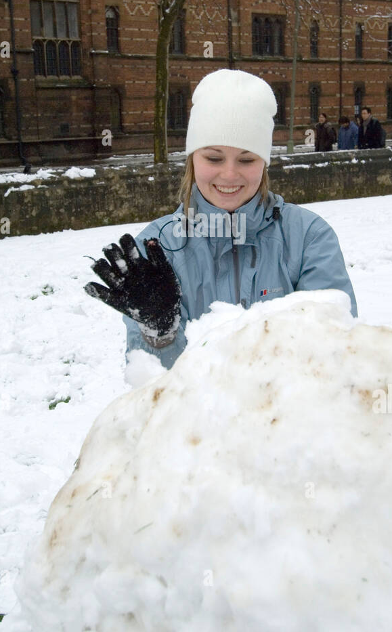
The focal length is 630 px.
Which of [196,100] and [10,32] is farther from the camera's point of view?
[10,32]

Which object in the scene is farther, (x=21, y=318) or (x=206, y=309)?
(x=21, y=318)

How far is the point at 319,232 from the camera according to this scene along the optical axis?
7.98ft

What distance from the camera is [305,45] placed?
1348 inches

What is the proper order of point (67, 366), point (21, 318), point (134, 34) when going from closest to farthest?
point (67, 366) < point (21, 318) < point (134, 34)

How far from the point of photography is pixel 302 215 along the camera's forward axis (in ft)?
8.07

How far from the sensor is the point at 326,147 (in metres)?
17.1

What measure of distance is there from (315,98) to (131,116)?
1219 cm

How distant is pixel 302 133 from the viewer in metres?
35.3

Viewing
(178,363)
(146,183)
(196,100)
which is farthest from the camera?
(146,183)

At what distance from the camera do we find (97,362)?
199 inches

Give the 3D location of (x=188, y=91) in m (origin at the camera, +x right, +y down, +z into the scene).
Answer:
(-0.39, -11.52, 31.27)

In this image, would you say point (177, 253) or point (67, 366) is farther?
point (67, 366)

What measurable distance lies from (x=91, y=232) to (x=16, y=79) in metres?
18.3

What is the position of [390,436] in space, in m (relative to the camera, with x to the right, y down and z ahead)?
(0.37, 0.23, 1.22)

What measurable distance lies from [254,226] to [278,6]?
113 ft

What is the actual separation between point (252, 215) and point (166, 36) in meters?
12.7

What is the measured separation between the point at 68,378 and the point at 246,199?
2794mm

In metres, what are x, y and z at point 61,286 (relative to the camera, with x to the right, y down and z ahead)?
(-1.49, -0.34, 6.95)

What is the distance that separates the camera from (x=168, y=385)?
153 centimetres

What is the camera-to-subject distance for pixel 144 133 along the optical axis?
1163 inches

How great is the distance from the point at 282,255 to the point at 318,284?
0.18 metres

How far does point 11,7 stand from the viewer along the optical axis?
23.4 m
